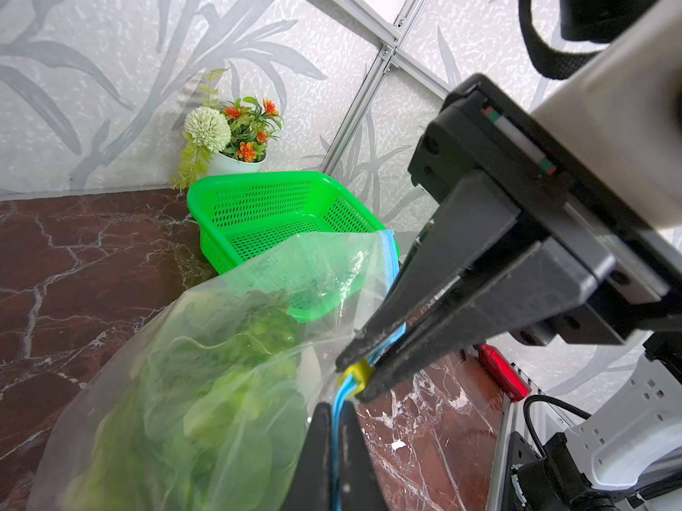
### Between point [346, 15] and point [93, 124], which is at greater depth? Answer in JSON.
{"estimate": "point [346, 15]"}

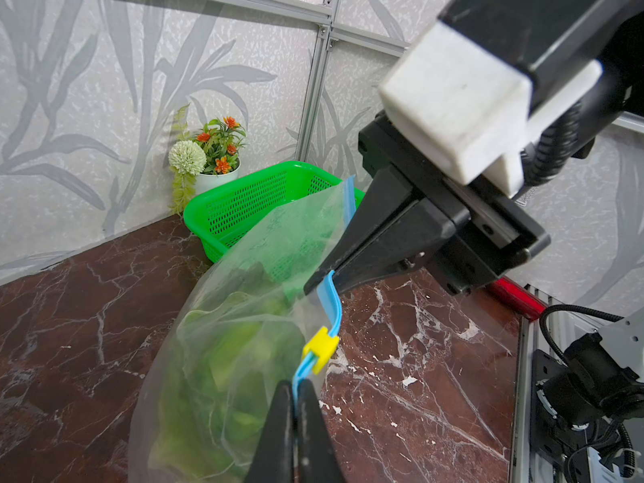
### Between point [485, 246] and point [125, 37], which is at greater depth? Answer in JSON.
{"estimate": "point [125, 37]"}

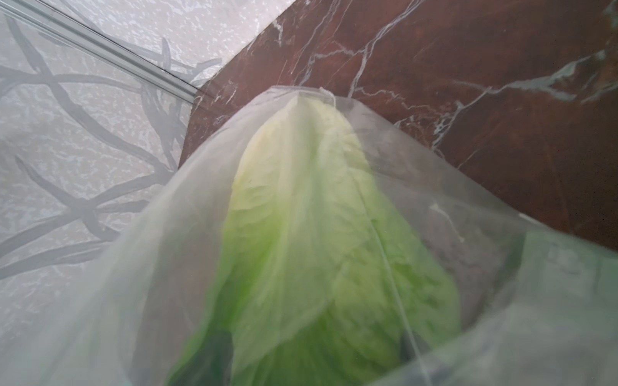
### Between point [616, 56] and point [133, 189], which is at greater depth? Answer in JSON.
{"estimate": "point [133, 189]"}

